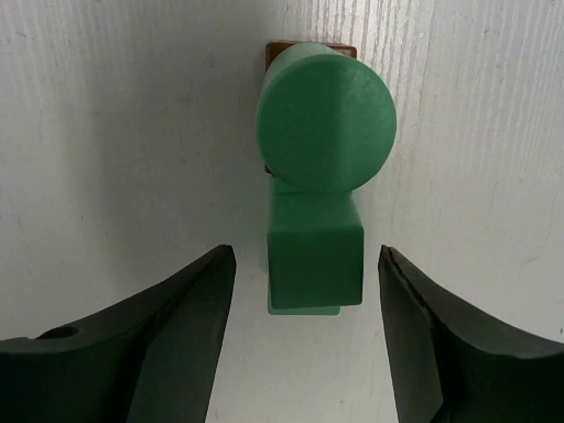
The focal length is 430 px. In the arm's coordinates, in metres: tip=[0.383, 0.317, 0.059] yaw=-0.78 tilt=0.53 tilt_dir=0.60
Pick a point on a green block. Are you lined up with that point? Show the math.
Green block: at (315, 278)
Spot straight below the gripper: (305, 255)
Gap right in the image ≈ 0.001 m
Gap up in the image ≈ 0.001 m
Image right, in the arm's axes = (cos(yaw), sin(yaw)) = (cos(-0.78), sin(-0.78)) = (0.711, -0.703)
Image up, in the arm's axes = (-sin(yaw), cos(yaw)) = (0.703, 0.711)
Move = gap right × image right + gap up × image up = 0.001 × (0.711, -0.703) + 0.001 × (0.703, 0.711) = (0.001, 0.000) m
New position = tip + move = (0.383, 0.317) + (0.001, 0.000) = (0.384, 0.317) m
Distance to move = √(0.001² + 0.000²) = 0.001 m
Lined up (within 0.02 m)? 0.001 < 0.02, so yes
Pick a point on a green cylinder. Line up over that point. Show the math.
Green cylinder: at (326, 132)
Spot straight below the gripper: (305, 255)
Gap right in the image ≈ 0.001 m
Gap up in the image ≈ 0.052 m
Image right, in the arm's axes = (cos(yaw), sin(yaw)) = (cos(-0.78), sin(-0.78)) = (0.711, -0.703)
Image up, in the arm's axes = (-sin(yaw), cos(yaw)) = (0.703, 0.711)
Move = gap right × image right + gap up × image up = 0.001 × (0.711, -0.703) + 0.052 × (0.703, 0.711) = (0.037, 0.036) m
New position = tip + move = (0.383, 0.317) + (0.037, 0.036) = (0.420, 0.353) m
Distance to move = √(0.037² + 0.036²) = 0.052 m
Lined up before the move (within 0.02 m)? 0.052 ≥ 0.02, so no
